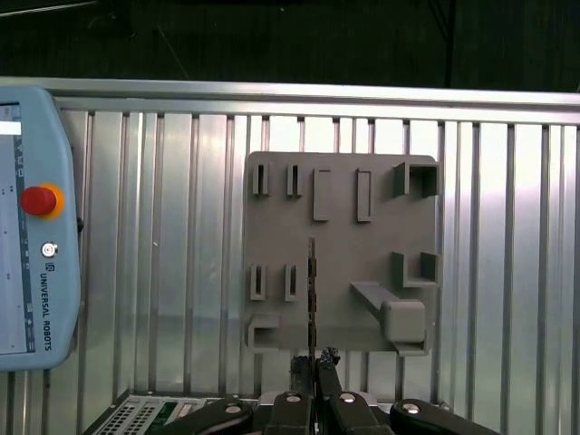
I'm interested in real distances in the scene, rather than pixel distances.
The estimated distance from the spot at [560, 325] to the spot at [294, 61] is 109 cm.
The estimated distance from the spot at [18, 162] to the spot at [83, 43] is 108 cm.
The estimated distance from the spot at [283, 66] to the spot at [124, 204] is 97 cm.
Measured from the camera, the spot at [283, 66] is 121 cm away.
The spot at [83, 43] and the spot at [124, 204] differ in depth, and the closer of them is the spot at [124, 204].
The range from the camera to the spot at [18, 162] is 37 cm.
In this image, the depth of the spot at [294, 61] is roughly 121 cm.
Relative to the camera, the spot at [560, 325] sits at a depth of 40 cm.
